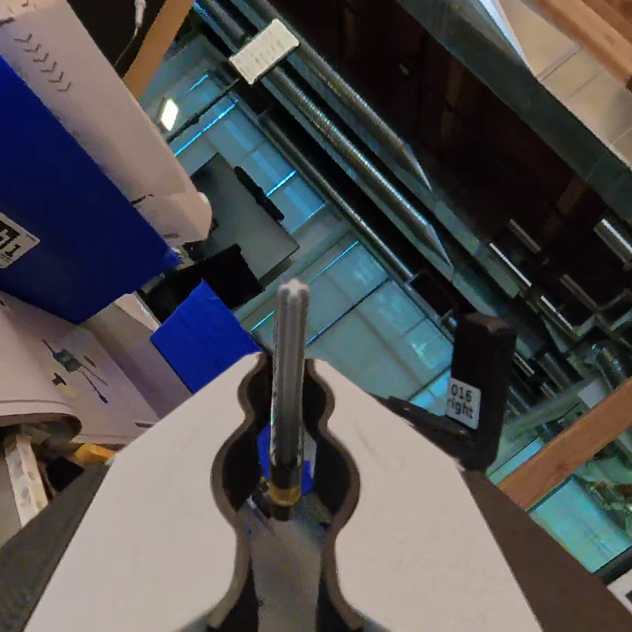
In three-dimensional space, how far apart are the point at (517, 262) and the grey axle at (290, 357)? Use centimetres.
520.4 cm
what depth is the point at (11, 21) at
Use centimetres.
26.0 cm
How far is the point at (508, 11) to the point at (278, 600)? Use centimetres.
322.6 cm
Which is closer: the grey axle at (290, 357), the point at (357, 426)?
the point at (357, 426)
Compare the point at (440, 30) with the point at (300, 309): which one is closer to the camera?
the point at (300, 309)
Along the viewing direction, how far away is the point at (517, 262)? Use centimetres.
503.4 cm
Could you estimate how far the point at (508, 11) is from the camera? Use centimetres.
302.1 cm
